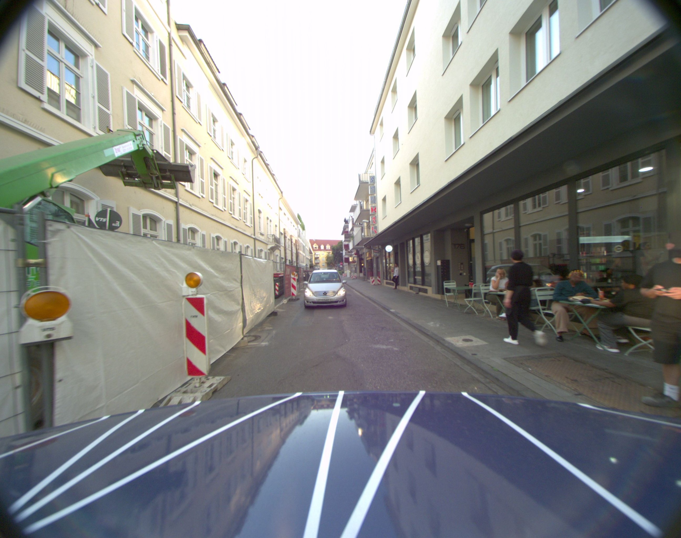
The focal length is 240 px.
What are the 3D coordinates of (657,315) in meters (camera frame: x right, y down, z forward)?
(2.94, 0.41, 2.23)

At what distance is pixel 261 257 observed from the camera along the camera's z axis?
25216mm

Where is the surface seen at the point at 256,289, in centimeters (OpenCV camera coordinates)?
(-220, 45, 616)

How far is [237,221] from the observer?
18.2 meters

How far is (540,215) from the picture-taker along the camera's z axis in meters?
8.21

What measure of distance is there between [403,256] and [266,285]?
10901mm

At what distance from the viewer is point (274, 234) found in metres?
31.2

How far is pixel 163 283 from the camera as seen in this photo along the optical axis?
2.79 metres

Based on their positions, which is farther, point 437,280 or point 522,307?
point 437,280

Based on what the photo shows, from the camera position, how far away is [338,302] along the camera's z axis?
9452mm

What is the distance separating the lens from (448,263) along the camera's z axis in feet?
34.6

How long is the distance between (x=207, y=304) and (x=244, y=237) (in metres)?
17.4

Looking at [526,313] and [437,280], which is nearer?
[526,313]

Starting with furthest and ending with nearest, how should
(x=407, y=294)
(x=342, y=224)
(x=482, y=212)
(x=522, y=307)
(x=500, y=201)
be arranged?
(x=342, y=224) → (x=407, y=294) → (x=482, y=212) → (x=500, y=201) → (x=522, y=307)

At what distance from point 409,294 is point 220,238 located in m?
12.2

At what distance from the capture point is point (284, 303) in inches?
471

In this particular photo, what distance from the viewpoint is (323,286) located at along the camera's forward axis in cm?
1009

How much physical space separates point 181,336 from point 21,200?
8.62ft

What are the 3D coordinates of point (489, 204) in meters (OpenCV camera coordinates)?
(4.35, -1.96, 7.03)

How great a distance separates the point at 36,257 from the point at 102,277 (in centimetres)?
47

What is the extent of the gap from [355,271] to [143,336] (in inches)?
1590

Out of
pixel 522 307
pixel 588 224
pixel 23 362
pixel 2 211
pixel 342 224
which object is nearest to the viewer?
pixel 23 362

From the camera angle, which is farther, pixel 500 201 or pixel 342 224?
pixel 342 224
